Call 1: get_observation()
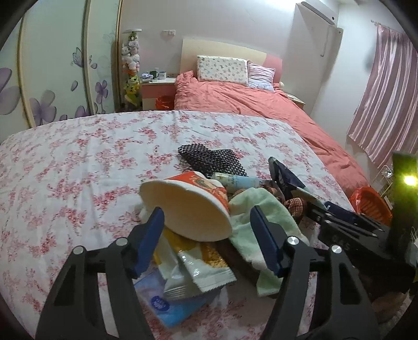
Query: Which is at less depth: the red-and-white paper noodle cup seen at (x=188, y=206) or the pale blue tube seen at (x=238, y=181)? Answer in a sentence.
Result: Of the red-and-white paper noodle cup seen at (x=188, y=206) and the pale blue tube seen at (x=238, y=181), the shallower in depth is the red-and-white paper noodle cup.
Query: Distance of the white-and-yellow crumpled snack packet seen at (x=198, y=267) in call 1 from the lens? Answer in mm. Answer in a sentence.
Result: The picture puts the white-and-yellow crumpled snack packet seen at (x=198, y=267) in call 1 at a depth of 113 millimeters.
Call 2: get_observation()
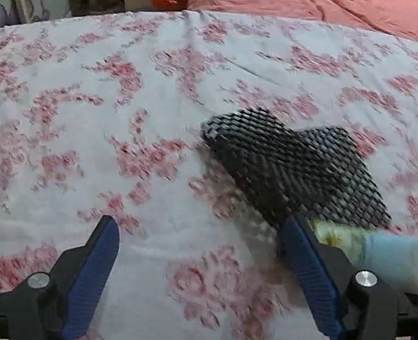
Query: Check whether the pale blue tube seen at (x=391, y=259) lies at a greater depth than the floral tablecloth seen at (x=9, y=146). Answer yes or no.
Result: No.
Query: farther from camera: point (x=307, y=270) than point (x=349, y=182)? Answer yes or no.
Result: No.
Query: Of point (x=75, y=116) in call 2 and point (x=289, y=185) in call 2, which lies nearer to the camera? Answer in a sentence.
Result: Between point (x=75, y=116) in call 2 and point (x=289, y=185) in call 2, the one more in the foreground is point (x=289, y=185) in call 2.
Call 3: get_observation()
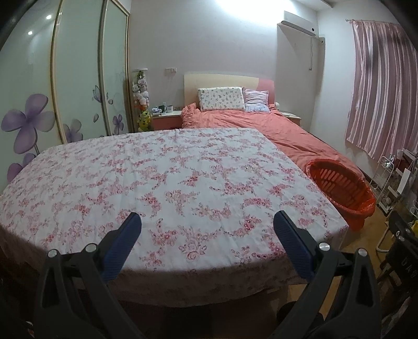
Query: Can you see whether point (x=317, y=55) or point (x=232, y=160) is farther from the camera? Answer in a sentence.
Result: In terms of distance to the camera, between point (x=317, y=55) and point (x=232, y=160) the larger belongs to point (x=317, y=55).
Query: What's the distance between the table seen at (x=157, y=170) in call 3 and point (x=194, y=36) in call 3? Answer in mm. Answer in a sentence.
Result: The table seen at (x=157, y=170) in call 3 and point (x=194, y=36) in call 3 sit about 2432 millimeters from each other.
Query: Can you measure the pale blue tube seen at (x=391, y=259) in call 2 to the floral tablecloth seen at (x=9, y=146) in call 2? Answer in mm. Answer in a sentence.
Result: The pale blue tube seen at (x=391, y=259) in call 2 and the floral tablecloth seen at (x=9, y=146) in call 2 are 232 millimeters apart.
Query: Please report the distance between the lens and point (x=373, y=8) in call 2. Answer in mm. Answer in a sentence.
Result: Point (x=373, y=8) in call 2 lies at roughly 1062 millimeters from the camera.
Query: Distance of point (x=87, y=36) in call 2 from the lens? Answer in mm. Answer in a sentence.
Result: The range from the camera to point (x=87, y=36) in call 2 is 253 millimeters.
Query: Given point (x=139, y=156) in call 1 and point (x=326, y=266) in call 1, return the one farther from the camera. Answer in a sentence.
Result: Of point (x=139, y=156) in call 1 and point (x=326, y=266) in call 1, the more distant from the viewpoint is point (x=139, y=156) in call 1.
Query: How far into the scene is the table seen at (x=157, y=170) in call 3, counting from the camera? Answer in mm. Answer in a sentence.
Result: The camera sees the table seen at (x=157, y=170) in call 3 at a depth of 390 millimeters.
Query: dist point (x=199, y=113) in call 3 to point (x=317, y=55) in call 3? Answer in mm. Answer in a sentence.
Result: distance from point (x=199, y=113) in call 3 to point (x=317, y=55) in call 3 is roughly 2784 millimeters
